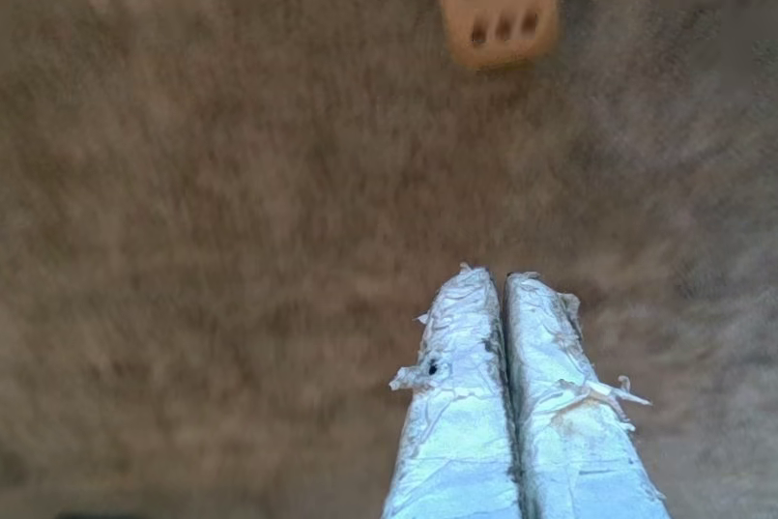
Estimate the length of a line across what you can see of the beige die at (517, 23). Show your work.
Physical size ~ 5.1 cm
Opposite edges: (444, 23), (558, 23)
Size in pixels = 558 - 444 = 114 px
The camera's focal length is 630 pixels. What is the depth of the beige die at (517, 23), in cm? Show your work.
Distance = focal length * physical size / size in pixels = 630 * 5.1 / 114 = 28.2 cm
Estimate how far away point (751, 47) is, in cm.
32.2
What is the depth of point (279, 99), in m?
0.343
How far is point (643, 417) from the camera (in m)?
0.419
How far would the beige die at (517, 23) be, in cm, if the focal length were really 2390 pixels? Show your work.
Distance = focal length * physical size / size in pixels = 2390 * 5.1 / 114 = 106.9 cm
